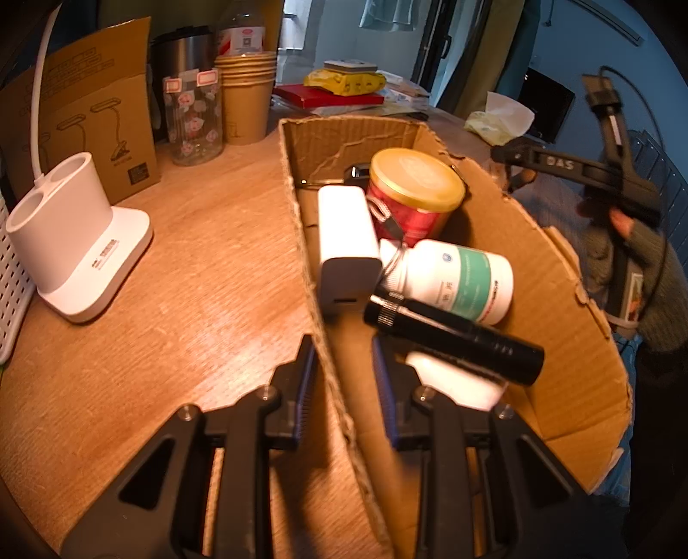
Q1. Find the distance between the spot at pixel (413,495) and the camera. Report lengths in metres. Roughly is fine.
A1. Maybe 0.09 m.

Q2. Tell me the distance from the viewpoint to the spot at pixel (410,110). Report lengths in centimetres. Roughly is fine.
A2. Maybe 46 cm.

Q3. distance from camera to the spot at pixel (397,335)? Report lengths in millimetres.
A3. Roughly 114 mm from the viewpoint.

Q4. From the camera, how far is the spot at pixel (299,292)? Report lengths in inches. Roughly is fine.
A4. The camera is 6 in from the spot at pixel (299,292).

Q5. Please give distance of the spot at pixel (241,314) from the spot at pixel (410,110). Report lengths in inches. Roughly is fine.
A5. They're about 21 in apart.

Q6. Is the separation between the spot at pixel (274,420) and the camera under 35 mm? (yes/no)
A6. No

